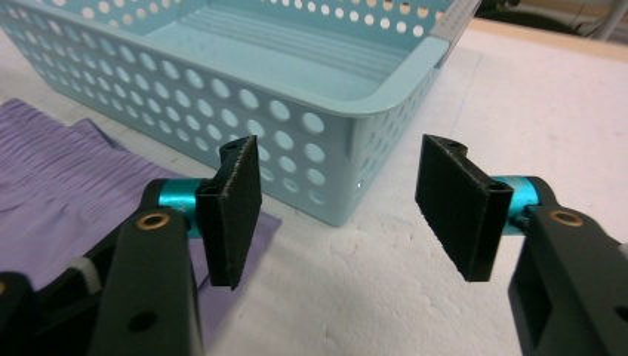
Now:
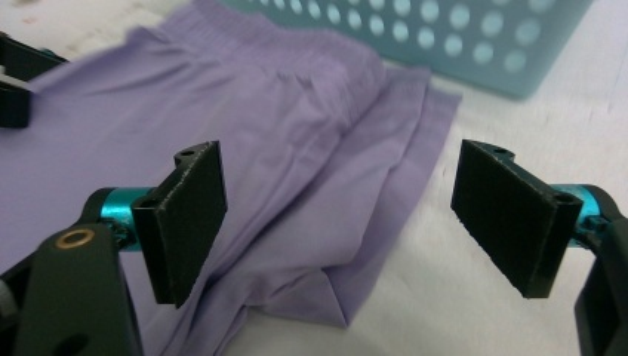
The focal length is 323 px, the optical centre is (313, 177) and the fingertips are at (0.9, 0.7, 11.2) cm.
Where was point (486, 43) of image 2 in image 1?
[290, 179]
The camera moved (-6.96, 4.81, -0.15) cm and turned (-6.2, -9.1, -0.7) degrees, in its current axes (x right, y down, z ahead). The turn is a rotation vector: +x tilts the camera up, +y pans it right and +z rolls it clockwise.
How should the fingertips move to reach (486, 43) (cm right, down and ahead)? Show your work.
Same point in image 1: (290, 179)
Lens distortion: small
With the camera's turn undone = (290, 179) rotated by (6.2, 9.1, 0.7) degrees = (342, 144)
Shift in x = 342 - 486 = -144 px
Pixels from centre = 342 - 313 = 29 px
Depth = (focal length × move right - pixels from centre × move ahead) / shift = (323 × (-6.96) - 29 × (-0.15)) / (-144) = (-2248.08 - (-4.35)) / (-144) = -2243.73 / (-144) = 15.6 cm
Right of the camera = (x - centre x) × depth / focal length = (486 - 313) × 15.6 / 323 = 8.4 cm
Down from the camera = (y - centre y) × depth / focal length = (43 - 177) × 15.6 / 323 = -6.5 cm
From the fingertips = (right, down, depth) - fingertips = (8.4, -6.5, 15.6) - (0.9, 0.7, 11.2) = (7.5, -7.2, 4.4) cm
Between the fingers? no
